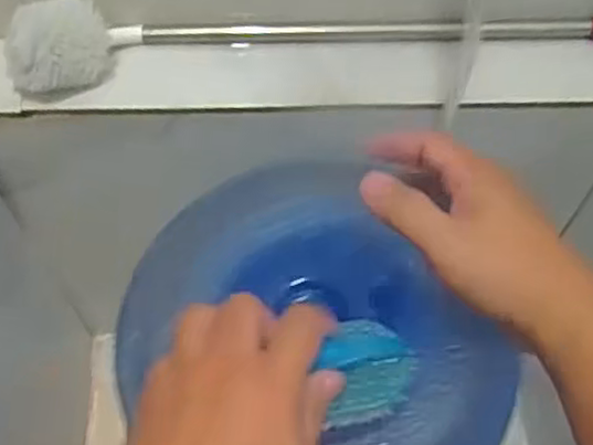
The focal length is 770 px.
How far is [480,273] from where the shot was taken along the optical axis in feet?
1.308

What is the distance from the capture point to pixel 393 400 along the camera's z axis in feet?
1.416

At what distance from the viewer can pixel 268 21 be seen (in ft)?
2.282

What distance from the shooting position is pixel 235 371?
0.380 m

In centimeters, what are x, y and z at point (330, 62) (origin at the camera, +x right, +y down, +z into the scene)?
(3.0, -14.0, 67.1)

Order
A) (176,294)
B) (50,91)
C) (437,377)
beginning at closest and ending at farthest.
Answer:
(437,377), (176,294), (50,91)

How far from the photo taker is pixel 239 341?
39.5 centimetres

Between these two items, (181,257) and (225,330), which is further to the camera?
(181,257)

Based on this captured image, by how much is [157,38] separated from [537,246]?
403 mm

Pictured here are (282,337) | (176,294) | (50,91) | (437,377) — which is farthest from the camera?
(50,91)

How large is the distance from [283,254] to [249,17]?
0.281m

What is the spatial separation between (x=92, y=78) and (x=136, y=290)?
0.204 meters

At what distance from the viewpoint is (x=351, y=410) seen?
42.9cm

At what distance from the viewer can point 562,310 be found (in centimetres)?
36.8

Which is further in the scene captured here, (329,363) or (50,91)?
(50,91)

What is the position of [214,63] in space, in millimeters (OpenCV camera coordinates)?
(-71, -138, 666)

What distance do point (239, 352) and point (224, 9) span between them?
0.391 m

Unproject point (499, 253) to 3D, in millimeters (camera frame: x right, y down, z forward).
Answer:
(104, 16, 398)

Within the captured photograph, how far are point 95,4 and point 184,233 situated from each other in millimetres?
227

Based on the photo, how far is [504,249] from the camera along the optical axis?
398 mm

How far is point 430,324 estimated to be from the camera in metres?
0.444

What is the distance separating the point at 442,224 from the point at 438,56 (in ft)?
0.925

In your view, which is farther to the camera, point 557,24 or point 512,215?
point 557,24
